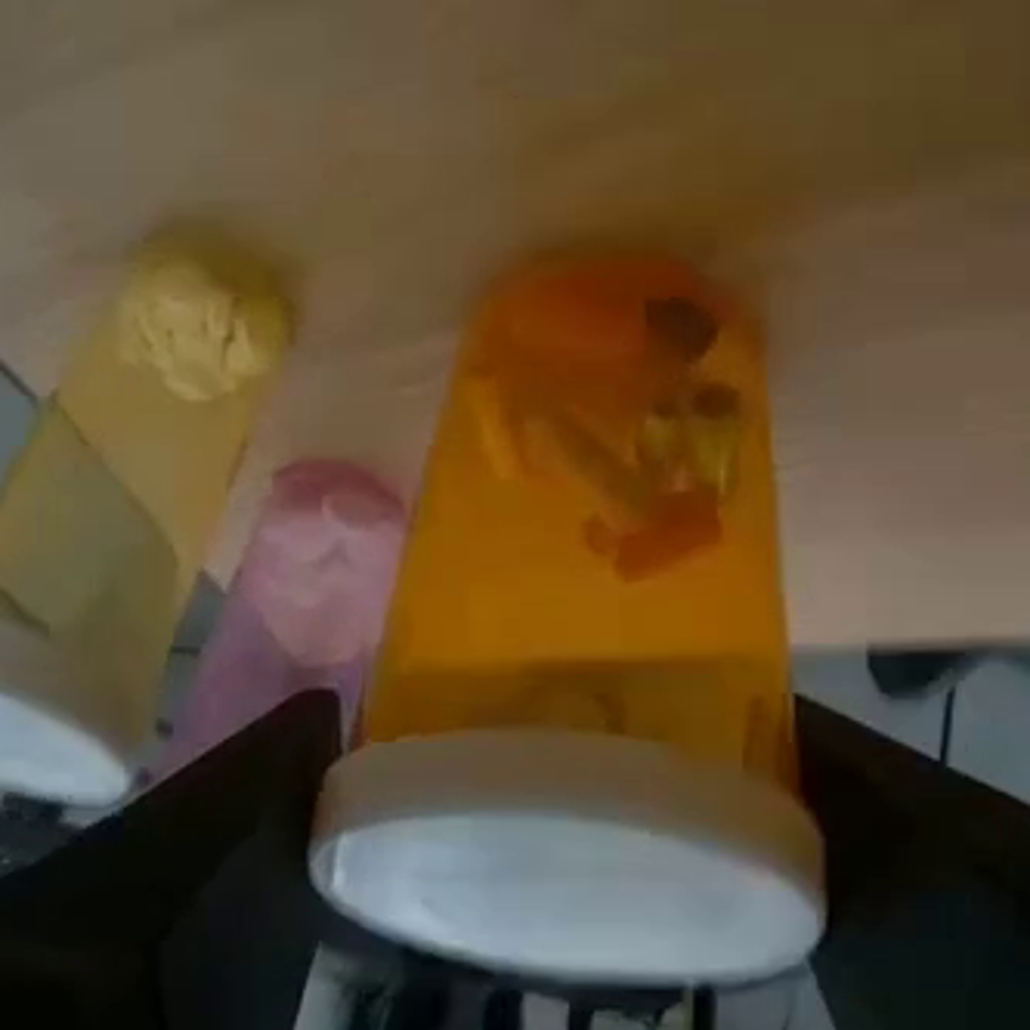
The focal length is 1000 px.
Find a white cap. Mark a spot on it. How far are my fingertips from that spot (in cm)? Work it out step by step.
Where the fingertips would meet: pixel (569, 740), depth ≈ 11.0 cm
White cap: pixel (570, 855), depth ≈ 7.8 cm
Ahead = object depth - fingertip depth = 7.8 - 11.0 = -3.2 cm
Right of the fingertips ≈ -0.3 cm
Down from the fingertips ≈ 0.3 cm
Distance = sqrt(ahead^2 + right^2 + down^2) = sqrt((-3.2)^2 + (-0.3)^2 + 0.3^2) = 3.2 cm
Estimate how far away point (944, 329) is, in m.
0.107
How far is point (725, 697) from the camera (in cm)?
8.4
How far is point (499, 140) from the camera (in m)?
0.098
